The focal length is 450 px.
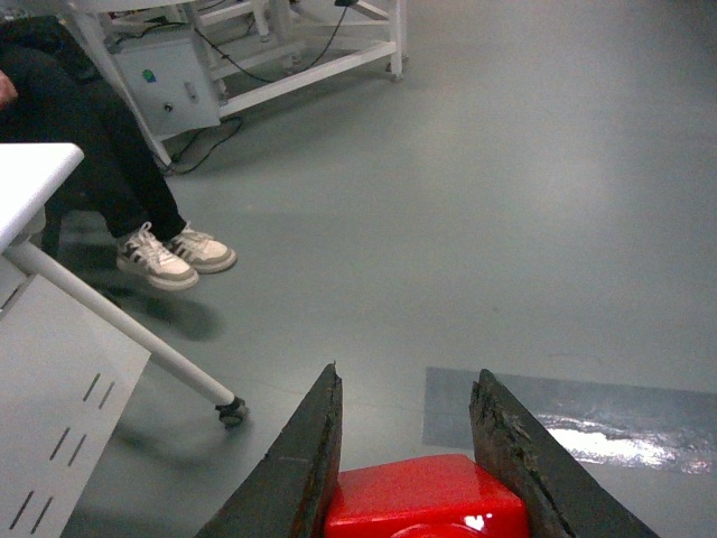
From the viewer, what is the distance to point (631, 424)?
39.74 inches

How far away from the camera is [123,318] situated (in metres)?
0.816

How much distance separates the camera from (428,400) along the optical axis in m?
1.093

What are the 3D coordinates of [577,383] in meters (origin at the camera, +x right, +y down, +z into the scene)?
(0.514, 0.249, 1.081)

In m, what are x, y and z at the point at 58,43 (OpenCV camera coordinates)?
(-0.858, -0.669, 1.245)

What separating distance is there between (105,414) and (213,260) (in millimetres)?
665

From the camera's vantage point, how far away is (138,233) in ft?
3.846

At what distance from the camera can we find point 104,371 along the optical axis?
30.83 inches

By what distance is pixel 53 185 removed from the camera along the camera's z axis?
1.815 feet

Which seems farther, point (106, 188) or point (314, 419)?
point (106, 188)

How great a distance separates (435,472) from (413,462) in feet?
0.037

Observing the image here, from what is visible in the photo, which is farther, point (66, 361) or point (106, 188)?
point (106, 188)

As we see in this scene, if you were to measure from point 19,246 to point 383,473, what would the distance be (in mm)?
729

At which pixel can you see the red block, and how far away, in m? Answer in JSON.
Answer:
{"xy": [426, 498], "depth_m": 0.075}

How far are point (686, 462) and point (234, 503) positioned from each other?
46.61 inches

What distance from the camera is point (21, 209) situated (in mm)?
514

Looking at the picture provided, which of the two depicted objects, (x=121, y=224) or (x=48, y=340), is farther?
(x=121, y=224)

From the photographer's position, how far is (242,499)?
0.064 metres
